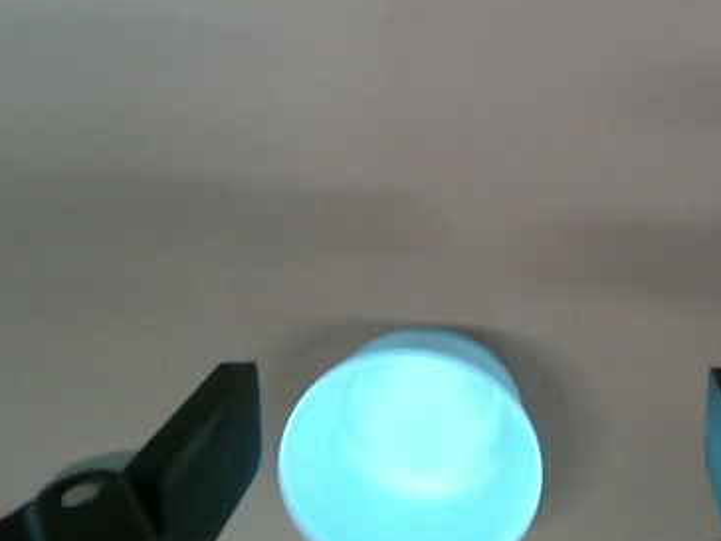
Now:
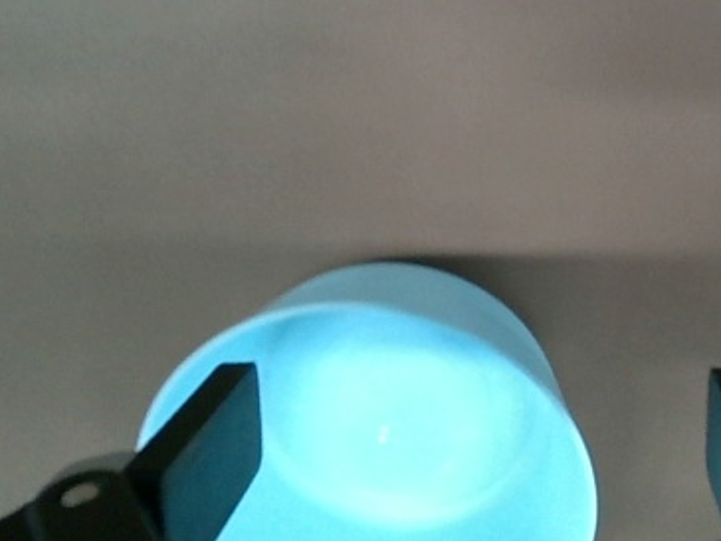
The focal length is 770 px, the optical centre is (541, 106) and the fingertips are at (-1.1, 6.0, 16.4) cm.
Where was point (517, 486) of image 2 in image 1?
[497, 472]
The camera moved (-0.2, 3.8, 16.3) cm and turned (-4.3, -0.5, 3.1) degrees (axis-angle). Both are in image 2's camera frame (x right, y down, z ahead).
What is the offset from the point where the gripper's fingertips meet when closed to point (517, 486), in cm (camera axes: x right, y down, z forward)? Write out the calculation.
In image 1: (497, 472)
Lens distortion: small
Without the rotation = (497, 472) rotated by (4.3, 0.5, -3.1) degrees = (523, 405)
Disparity in y = 405 - 486 = -81 px
Pixels from centre = 405 - 106 = 299 px
Depth = (focal length * move down - pixels from centre * move ahead) / disparity = (770 * 3.8 - 299 * 16.3) / (-81) = (2926 - 4873.7) / (-81) = -1947.7 / (-81) = 24.0 cm
Right of the camera: about -0.8 cm
Down from the camera: about 12.0 cm
From the fingertips = (right, down, depth) - fingertips = (-0.8, 12.0, 24.0) - (-1.1, 6.0, 16.4) = (0.3, 6.0, 7.6) cm
Between the fingers? no
